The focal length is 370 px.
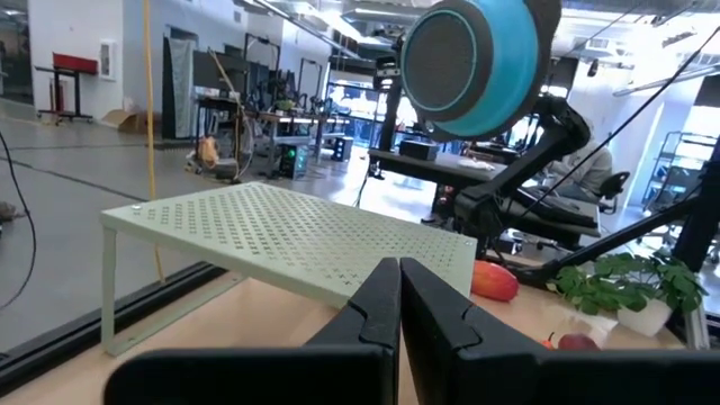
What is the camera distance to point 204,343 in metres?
0.401

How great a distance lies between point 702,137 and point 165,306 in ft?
18.100

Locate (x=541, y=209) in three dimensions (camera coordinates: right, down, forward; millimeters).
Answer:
(533, 10, 1081)

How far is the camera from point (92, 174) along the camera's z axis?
3.702 m

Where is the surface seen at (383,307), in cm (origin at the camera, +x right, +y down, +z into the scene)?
(0.4, 2.0, 7.3)

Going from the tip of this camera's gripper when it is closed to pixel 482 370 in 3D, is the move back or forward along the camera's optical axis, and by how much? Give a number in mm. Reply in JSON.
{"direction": "back", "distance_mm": 60}

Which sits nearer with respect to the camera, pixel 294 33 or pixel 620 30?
pixel 620 30

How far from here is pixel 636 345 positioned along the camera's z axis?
558 millimetres

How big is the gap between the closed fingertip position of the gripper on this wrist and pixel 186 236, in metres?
0.240

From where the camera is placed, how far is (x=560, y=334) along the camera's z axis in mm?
552

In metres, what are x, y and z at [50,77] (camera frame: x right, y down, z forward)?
(-4.478, -1.851, 5.154)

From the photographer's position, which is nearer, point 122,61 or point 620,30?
point 620,30

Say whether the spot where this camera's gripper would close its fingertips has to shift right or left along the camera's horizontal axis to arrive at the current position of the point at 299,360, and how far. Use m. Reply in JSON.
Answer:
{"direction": "left", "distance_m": 0.016}

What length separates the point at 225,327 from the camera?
43.4 cm

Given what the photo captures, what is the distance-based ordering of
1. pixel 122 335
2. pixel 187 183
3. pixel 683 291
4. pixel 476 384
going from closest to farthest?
pixel 476 384
pixel 122 335
pixel 683 291
pixel 187 183

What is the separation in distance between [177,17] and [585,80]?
541.7 centimetres

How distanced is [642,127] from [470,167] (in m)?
4.262

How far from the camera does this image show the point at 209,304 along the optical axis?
475 mm

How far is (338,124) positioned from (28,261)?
3.581 metres

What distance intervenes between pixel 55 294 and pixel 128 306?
1922 millimetres

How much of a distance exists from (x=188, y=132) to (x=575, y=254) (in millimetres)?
5105

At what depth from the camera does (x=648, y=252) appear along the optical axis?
67.6cm

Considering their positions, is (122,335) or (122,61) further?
(122,61)

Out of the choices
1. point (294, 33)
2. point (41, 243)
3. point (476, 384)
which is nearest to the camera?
point (476, 384)

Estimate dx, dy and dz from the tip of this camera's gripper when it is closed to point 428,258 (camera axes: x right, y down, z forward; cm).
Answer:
(5.1, 3.0, 23.4)

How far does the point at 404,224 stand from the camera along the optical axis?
447 mm

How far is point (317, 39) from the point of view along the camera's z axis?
16.585ft
